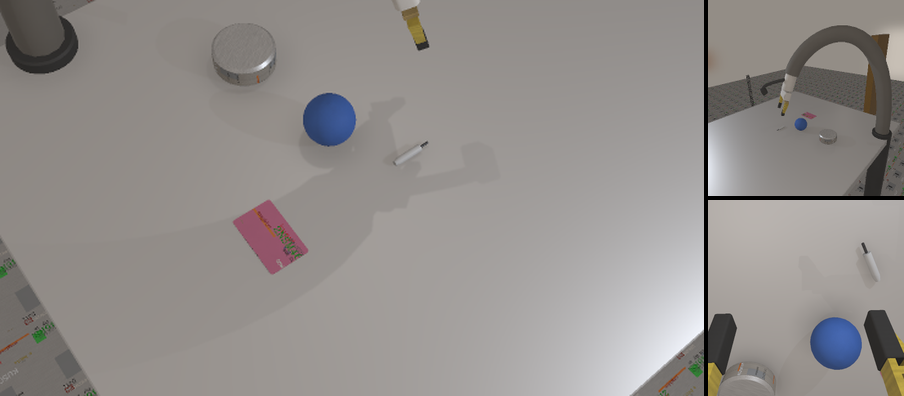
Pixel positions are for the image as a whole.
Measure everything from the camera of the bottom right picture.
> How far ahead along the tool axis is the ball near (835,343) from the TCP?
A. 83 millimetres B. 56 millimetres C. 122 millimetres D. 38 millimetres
B.
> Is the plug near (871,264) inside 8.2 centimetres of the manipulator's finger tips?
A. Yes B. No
B.
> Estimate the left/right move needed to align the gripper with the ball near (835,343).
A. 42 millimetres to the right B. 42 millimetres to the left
A.
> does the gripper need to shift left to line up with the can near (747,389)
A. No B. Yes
B.
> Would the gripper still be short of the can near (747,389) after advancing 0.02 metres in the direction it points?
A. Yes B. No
A.
